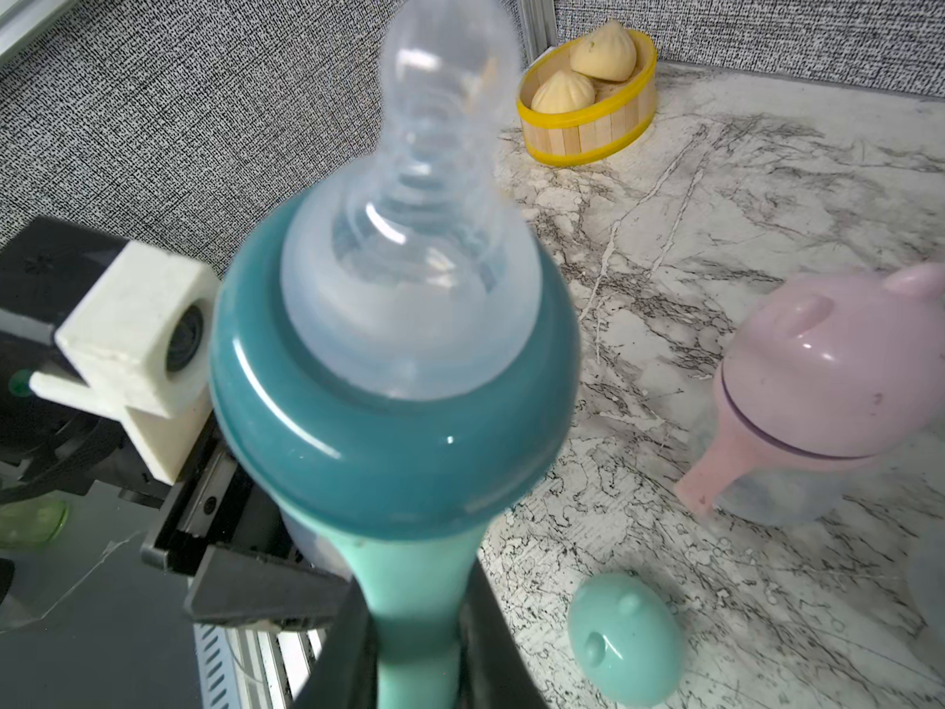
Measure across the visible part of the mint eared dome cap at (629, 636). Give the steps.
True span ≈ 6.5 cm
Opposite edges: (583, 672), (667, 608)
Span in pixels = √((667 − 583)² + (672 − 608)²) = 106 px
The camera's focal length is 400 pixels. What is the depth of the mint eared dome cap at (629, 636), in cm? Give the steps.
Distance = focal length × true span / span in pixels = 400 × 6.5 / 106 = 24.5 cm
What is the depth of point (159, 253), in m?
0.094
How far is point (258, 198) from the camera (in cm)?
63.9
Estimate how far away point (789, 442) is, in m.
0.172
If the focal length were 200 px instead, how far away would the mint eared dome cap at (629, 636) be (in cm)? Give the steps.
Distance = focal length × true span / span in pixels = 200 × 6.5 / 106 = 12.3 cm
